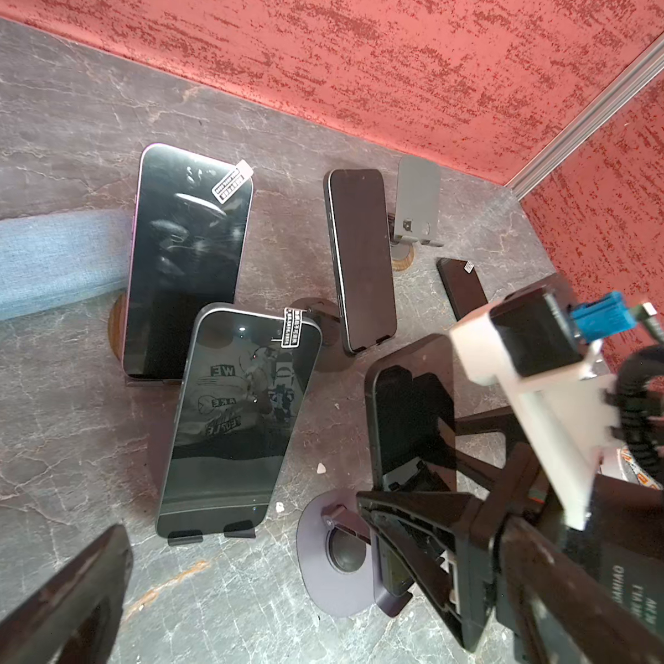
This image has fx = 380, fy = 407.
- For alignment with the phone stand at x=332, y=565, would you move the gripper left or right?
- right
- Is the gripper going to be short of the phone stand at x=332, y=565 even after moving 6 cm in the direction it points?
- yes
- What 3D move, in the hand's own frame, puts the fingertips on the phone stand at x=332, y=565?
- right 1.5 cm, down 19.9 cm, forward 12.4 cm
